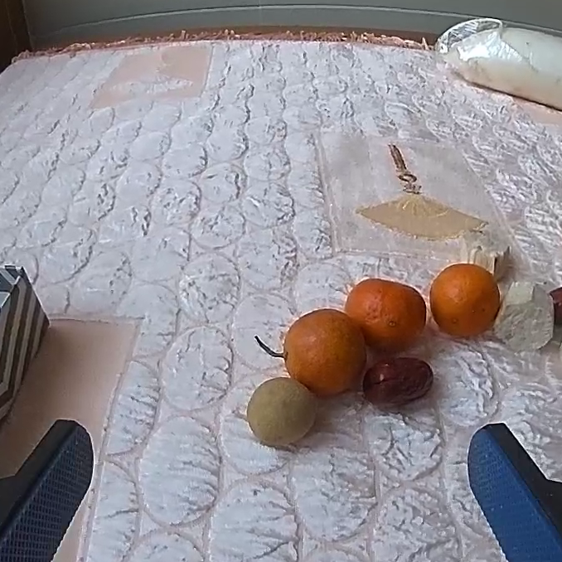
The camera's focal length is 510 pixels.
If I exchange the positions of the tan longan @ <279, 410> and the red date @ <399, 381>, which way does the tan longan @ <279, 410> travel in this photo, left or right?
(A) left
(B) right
B
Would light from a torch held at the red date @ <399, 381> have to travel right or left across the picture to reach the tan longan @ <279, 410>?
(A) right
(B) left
B
